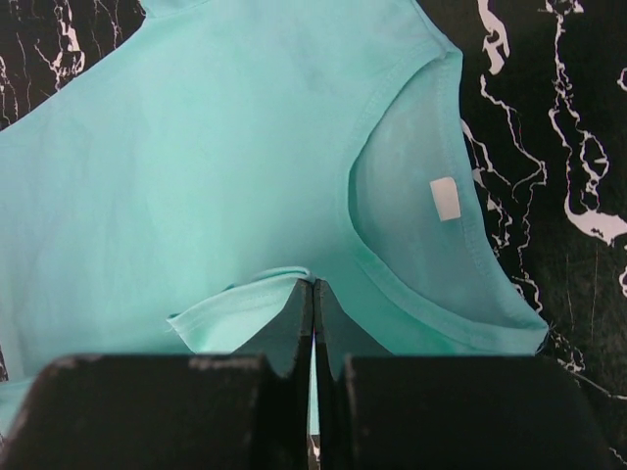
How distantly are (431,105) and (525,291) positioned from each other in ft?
0.417

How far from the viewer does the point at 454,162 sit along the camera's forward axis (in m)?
0.238

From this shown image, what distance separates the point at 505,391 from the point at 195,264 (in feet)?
1.070

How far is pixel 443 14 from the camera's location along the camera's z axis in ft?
0.773

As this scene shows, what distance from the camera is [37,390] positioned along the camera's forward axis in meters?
0.033

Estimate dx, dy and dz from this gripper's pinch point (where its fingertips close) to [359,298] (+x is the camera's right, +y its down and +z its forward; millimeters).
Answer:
(31, 22, 121)

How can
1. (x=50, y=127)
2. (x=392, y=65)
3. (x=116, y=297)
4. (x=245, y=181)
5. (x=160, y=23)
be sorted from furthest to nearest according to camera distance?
1. (x=50, y=127)
2. (x=116, y=297)
3. (x=160, y=23)
4. (x=245, y=181)
5. (x=392, y=65)

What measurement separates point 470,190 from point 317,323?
170 millimetres

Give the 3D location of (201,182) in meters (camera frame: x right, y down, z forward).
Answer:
(-0.099, -0.048, 0.327)

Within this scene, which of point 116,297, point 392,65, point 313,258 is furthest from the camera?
point 116,297

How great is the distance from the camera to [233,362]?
0.034 m

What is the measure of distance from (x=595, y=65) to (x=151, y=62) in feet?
1.111

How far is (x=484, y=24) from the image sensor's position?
226 mm

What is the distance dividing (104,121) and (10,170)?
0.588 ft

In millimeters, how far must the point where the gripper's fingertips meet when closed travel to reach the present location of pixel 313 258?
135

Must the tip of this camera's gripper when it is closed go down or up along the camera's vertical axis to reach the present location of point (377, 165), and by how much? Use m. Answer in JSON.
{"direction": "up", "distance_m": 0.069}

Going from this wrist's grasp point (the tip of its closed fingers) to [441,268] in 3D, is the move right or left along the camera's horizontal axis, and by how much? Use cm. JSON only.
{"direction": "right", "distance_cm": 8.1}

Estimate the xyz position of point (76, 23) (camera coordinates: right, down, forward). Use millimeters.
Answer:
(-246, -220, 388)

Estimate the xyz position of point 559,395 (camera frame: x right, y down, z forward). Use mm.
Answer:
(20, 13, 32)

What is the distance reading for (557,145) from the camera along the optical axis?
21.3cm

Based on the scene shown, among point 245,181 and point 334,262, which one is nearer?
point 334,262

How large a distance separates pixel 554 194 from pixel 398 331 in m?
0.127

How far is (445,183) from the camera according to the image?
0.241m

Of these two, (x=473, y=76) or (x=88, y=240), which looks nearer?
(x=473, y=76)

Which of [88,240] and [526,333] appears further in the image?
[88,240]

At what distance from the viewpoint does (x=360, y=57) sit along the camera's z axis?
0.853 ft

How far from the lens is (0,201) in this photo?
1.535 ft
